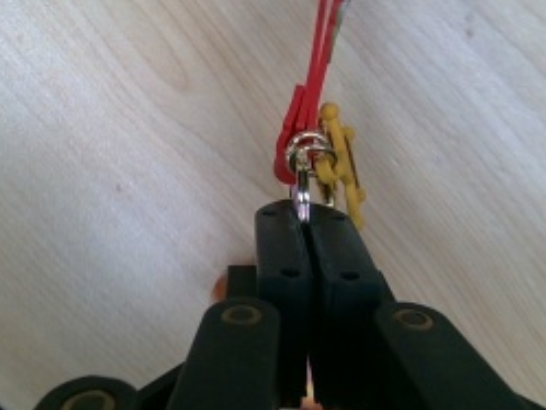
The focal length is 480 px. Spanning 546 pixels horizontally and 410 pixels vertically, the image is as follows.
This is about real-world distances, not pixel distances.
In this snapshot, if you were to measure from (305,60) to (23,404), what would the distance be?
164 mm

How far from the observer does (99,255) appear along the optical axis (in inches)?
6.51

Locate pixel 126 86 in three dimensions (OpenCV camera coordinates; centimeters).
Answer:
(-4.8, -3.8, 15.5)

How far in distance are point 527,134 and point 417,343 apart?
125 millimetres

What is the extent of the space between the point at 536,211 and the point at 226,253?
0.360 ft

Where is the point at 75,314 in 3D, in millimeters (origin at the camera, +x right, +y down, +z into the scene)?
(-72, 40, 169)

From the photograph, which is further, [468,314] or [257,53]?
[468,314]

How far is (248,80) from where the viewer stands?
15.6cm

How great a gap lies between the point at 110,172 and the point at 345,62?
8.6 cm

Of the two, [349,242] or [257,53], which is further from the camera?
[257,53]

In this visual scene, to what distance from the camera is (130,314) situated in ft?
0.56

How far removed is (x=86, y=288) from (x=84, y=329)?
0.02m

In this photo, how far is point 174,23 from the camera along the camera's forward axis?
0.499ft

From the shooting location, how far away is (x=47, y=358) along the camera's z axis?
172 millimetres

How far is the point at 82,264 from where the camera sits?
16.6 cm

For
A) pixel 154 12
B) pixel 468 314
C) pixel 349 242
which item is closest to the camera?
pixel 349 242

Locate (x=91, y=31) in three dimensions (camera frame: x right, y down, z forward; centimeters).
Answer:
(-5.8, -5.5, 15.1)

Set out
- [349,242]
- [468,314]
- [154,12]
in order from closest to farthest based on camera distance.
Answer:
[349,242]
[154,12]
[468,314]

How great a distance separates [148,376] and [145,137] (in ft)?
0.29

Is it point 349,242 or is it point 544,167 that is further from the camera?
point 544,167

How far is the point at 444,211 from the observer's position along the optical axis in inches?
6.61

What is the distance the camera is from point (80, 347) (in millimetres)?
172

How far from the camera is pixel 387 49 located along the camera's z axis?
156 mm
